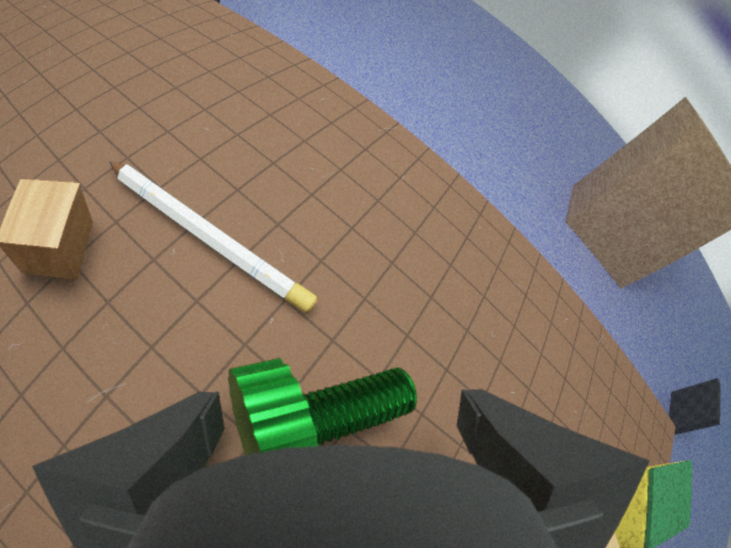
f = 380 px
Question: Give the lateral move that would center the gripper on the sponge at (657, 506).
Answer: 0.216 metres to the right

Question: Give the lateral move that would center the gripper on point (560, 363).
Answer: 0.145 metres to the right

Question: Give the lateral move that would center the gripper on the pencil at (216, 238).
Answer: 0.053 metres to the left

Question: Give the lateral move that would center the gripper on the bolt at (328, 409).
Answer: 0.004 metres to the left

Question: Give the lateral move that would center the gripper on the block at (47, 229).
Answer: 0.109 metres to the left

